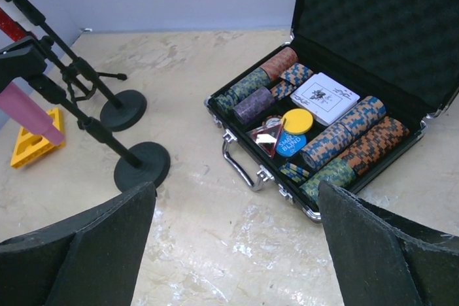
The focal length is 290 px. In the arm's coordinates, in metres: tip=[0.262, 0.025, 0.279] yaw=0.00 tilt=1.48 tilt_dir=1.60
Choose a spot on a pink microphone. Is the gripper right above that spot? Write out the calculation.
Pink microphone: pixel (13, 101)
Spot straight below the gripper: (298, 299)
Error right in the image ≈ -0.282 m
Error up in the image ≈ 0.183 m
Image right, in the arm's axes = (cos(yaw), sin(yaw)) = (cos(0.00), sin(0.00)) = (1.000, 0.000)
Image up, in the arm's axes = (-sin(yaw), cos(yaw)) = (0.000, 1.000)
Move = error right · image right + error up · image up = -0.282 · (1.000, 0.000) + 0.183 · (0.000, 1.000) = (-0.282, 0.183) m
Target = tip + move = (0.262, 0.025) + (-0.282, 0.183) = (-0.020, 0.208) m
Length of the move = √((-0.282)² + 0.183²) = 0.336 m
Lined up (within 0.02 m)? 0.336 ≥ 0.02, so no
